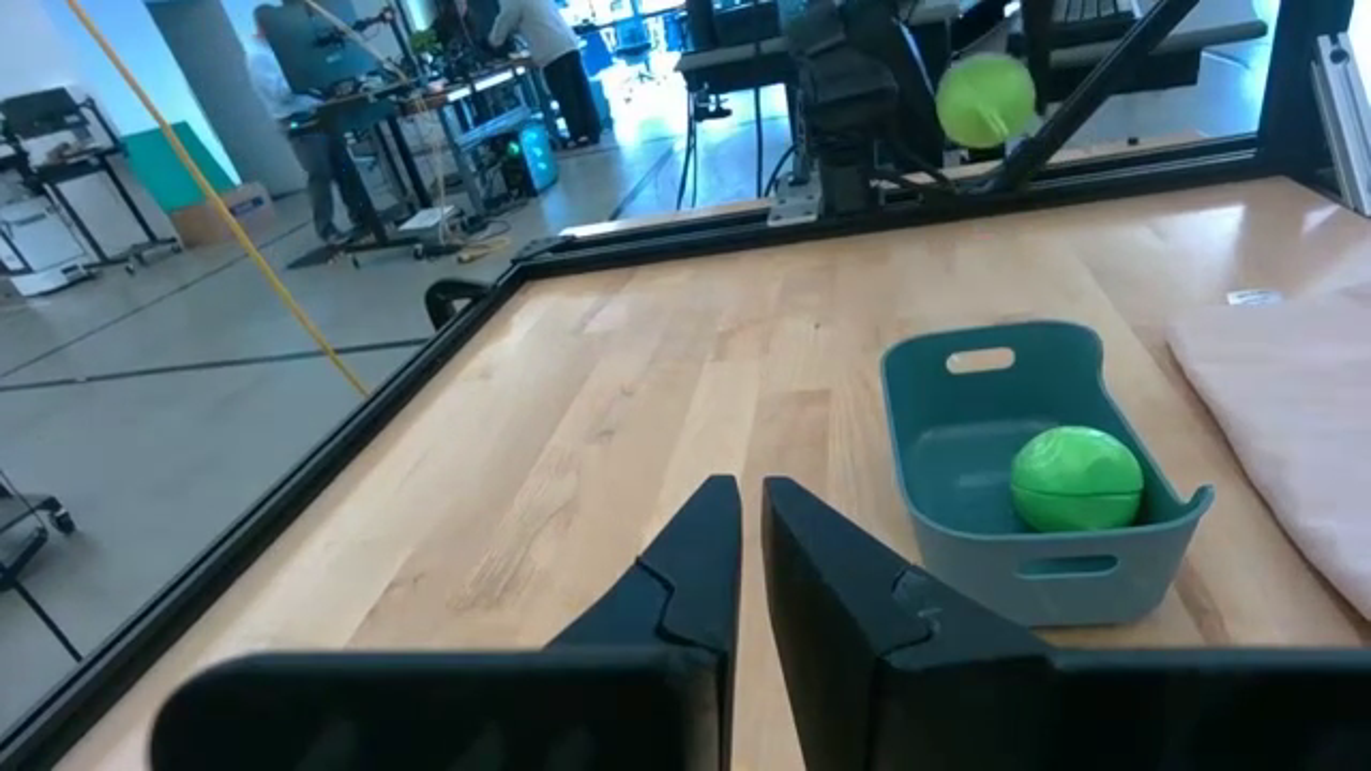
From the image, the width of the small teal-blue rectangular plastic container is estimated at 4 inches.
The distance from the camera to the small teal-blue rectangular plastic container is 10 inches.
